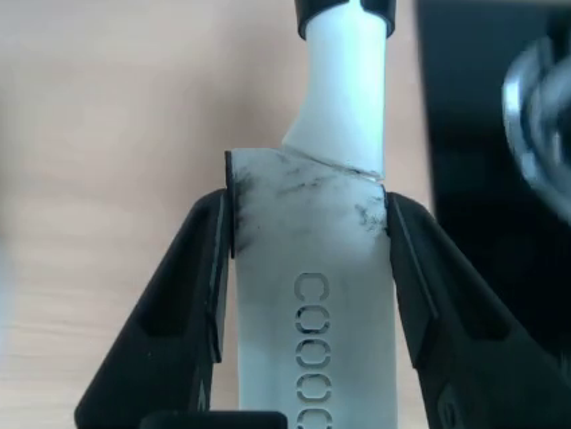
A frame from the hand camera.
Distance, the knife near (316,326) to point (320,152)? About 5.1cm.
Give an estimate of the distance between point (341,175) and point (294,299). Somewhere around 3.9cm.
How far does the camera sit from the knife near (316,326)? 12.7cm from the camera.
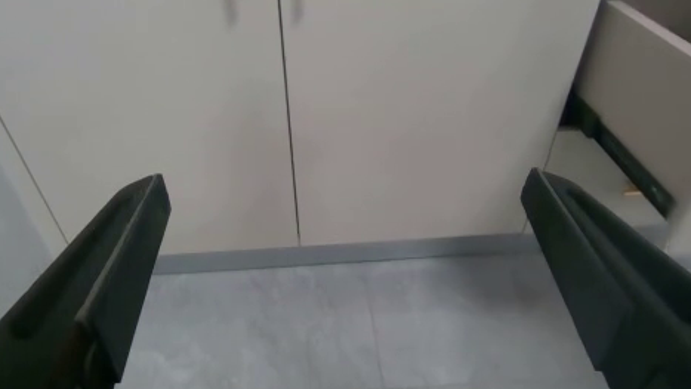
Distance, point (383,92) to the cupboard doors near (434,71)? About 7.4cm.
Give an estimate of the distance between point (443,312) and point (472,12). Somewhere around 54.4cm.
How far does the camera sit from point (688,68)? 53.1cm from the camera.
